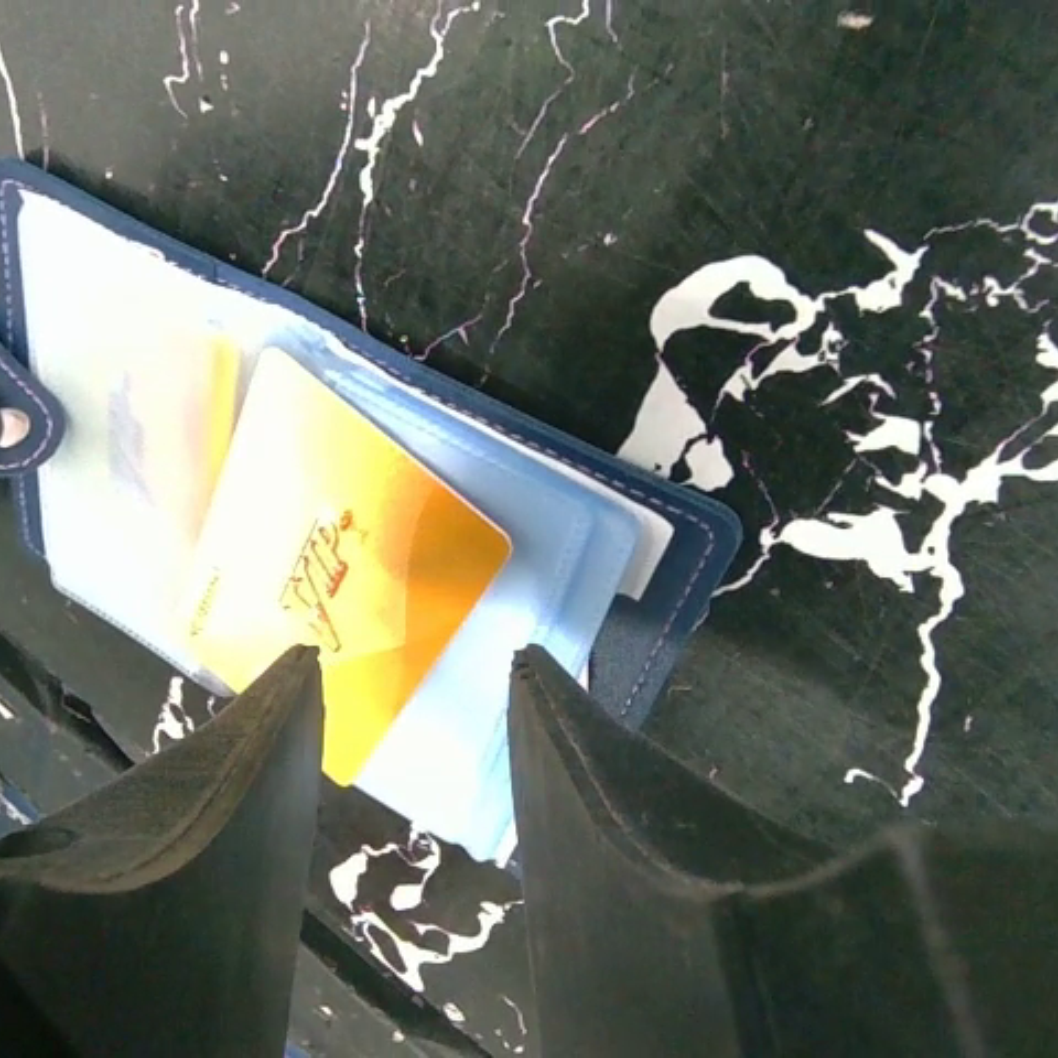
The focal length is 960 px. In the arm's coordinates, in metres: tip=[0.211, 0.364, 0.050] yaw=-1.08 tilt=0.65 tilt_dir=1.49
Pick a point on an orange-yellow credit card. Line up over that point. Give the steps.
Orange-yellow credit card: pixel (349, 560)
Going straight down, the gripper lands at: (454, 578)
Gap right in the picture ≈ -0.022 m
Gap up in the picture ≈ -0.003 m
Picture right, in the arm's axes = (cos(yaw), sin(yaw)) = (cos(-1.08), sin(-1.08)) = (0.471, -0.882)
Picture up, in the arm's axes = (-sin(yaw), cos(yaw)) = (0.882, 0.471)
Move = gap right * picture right + gap up * picture up = -0.022 * (0.471, -0.882) + (-0.003) * (0.882, 0.471) = (-0.013, 0.018) m
New position = tip + move = (0.211, 0.364) + (-0.013, 0.018) = (0.198, 0.382) m
Distance to move = sqrt((-0.013)^2 + 0.018^2) = 0.022 m
Lined up to begin with (within 0.02 m)? 0.022 >= 0.02, so no
